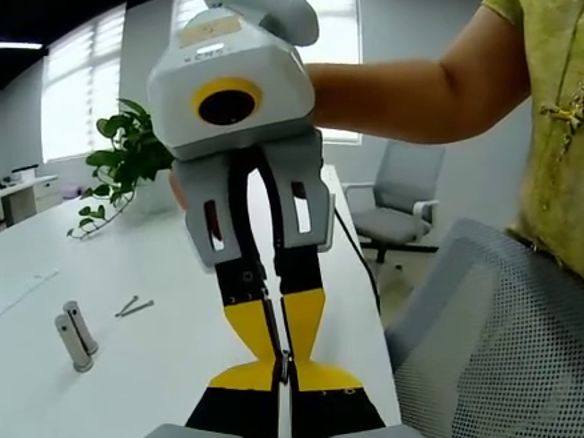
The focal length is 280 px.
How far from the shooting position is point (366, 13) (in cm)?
183.0

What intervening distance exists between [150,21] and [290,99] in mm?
3119

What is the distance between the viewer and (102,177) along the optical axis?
2.017 feet

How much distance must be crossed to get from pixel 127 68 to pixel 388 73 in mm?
3051

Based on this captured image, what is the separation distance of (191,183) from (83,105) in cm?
361.3

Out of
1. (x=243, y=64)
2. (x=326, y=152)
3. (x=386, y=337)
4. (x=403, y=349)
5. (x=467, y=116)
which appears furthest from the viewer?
(x=326, y=152)

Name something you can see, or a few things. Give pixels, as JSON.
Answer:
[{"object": "mesh chair", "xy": [527, 406]}]

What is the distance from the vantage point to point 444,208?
7.101 feet

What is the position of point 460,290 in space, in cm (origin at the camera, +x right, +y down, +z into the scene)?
(16.6, 6.8, 23.4)

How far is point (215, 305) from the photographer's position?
35.1 cm

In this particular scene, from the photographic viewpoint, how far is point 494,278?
0.198 metres

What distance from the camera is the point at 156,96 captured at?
0.283 ft

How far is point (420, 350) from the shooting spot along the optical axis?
0.251 m

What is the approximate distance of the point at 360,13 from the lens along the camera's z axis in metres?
1.839

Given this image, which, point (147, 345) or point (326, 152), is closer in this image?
point (147, 345)

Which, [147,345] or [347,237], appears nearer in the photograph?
[147,345]

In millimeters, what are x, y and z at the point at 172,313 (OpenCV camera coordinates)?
(-154, 121, 327)

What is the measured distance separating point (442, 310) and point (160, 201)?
0.747m
